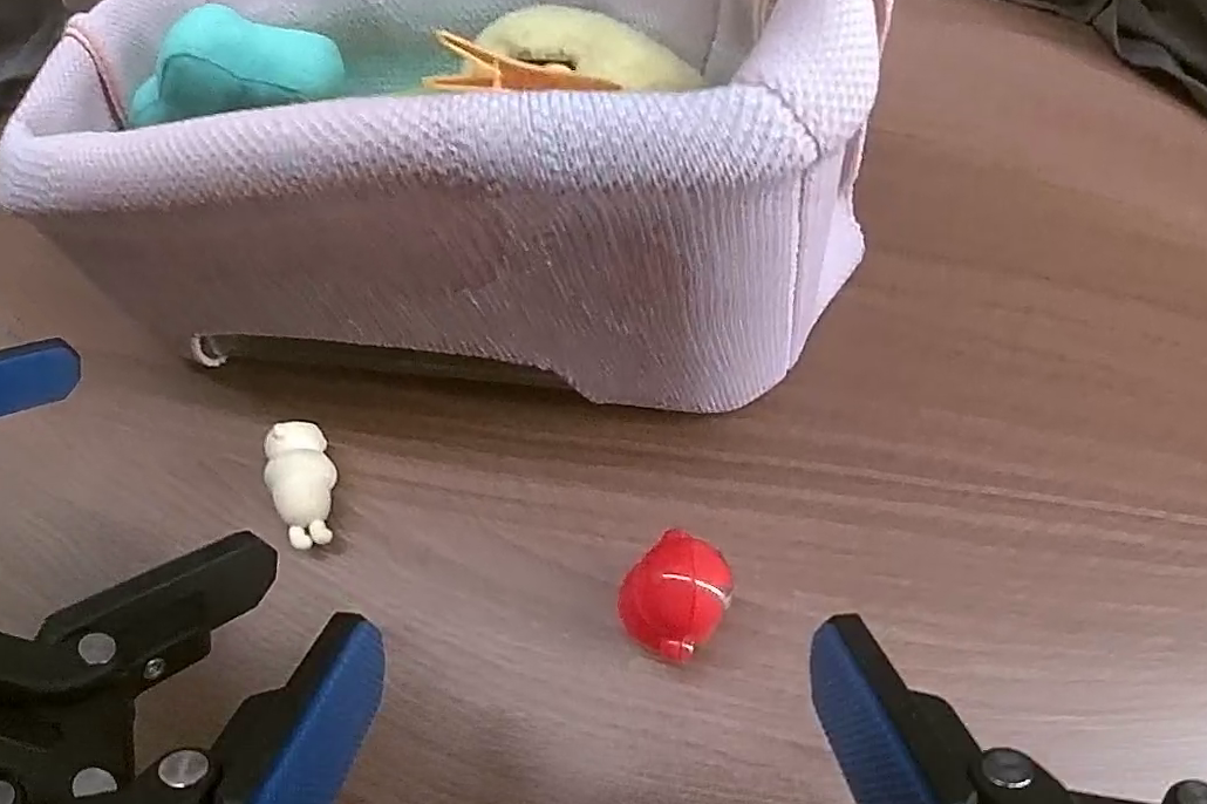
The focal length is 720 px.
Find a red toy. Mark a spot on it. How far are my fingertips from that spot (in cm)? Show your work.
Where the fingertips would meet: at (604, 625), depth ≈ 12.9 cm
Red toy: at (674, 597), depth ≈ 13.6 cm
Ahead = object depth − fingertip depth = 13.6 − 12.9 = 0.7 cm
Right of the fingertips ≈ 1.4 cm
Down from the fingertips ≈ -0.4 cm
Distance = √(ahead² + right² + down²) = √(0.7² + 1.4² + (-0.4)²) = 1.6 cm
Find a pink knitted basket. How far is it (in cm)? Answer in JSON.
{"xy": [619, 274], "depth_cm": 13.4}
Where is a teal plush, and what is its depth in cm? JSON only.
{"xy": [232, 63], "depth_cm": 16.4}
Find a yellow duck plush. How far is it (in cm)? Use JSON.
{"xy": [584, 46], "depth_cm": 14.2}
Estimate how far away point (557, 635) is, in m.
0.165
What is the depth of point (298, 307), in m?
0.170
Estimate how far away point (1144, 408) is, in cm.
17.4
